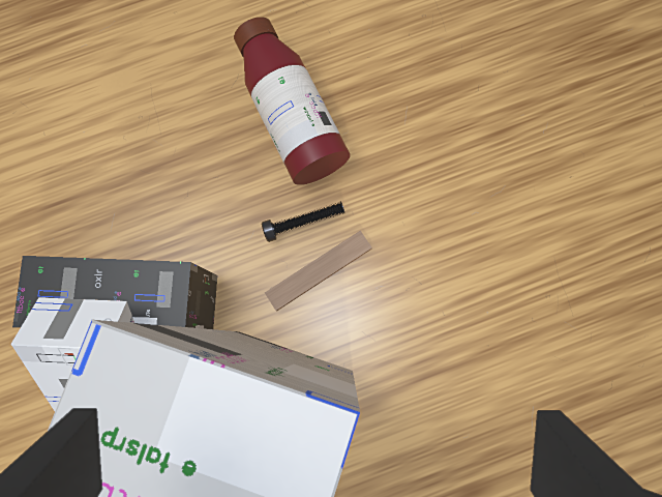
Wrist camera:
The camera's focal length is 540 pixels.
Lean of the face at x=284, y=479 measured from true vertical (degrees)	90°
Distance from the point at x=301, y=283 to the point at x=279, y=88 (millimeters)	134mm
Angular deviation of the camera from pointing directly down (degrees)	10°
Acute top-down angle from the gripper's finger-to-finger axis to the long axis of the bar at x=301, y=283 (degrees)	34°
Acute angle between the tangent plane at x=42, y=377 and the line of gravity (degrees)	38°
